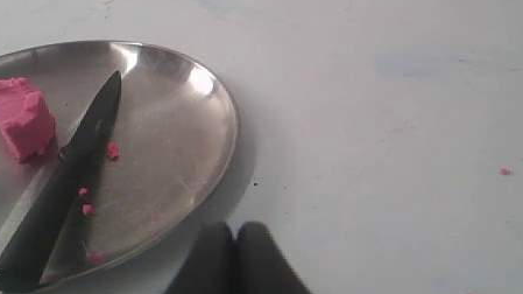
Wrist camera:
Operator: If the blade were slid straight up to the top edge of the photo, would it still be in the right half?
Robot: no
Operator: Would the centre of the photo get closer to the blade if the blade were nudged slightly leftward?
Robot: no
